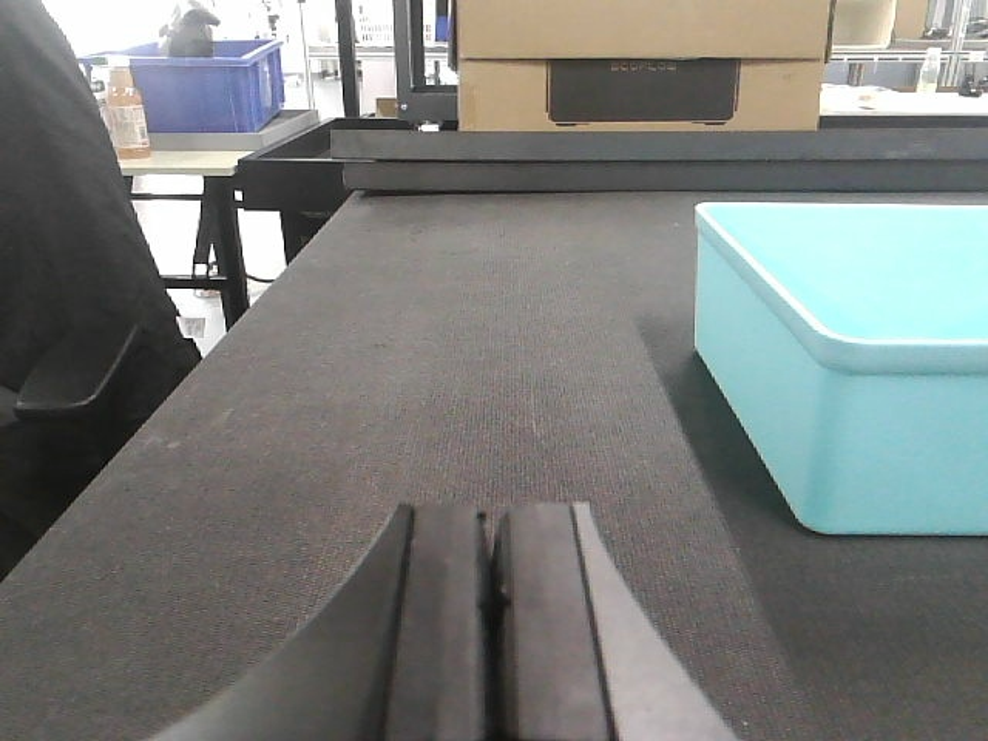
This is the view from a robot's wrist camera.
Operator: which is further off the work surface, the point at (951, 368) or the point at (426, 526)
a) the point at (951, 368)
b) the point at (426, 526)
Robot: b)
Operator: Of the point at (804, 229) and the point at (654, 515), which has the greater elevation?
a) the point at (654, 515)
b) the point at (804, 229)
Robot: b)
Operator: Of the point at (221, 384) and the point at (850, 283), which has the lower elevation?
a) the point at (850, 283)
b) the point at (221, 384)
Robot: b)
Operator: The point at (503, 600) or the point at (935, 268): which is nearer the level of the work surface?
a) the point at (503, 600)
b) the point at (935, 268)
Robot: b)
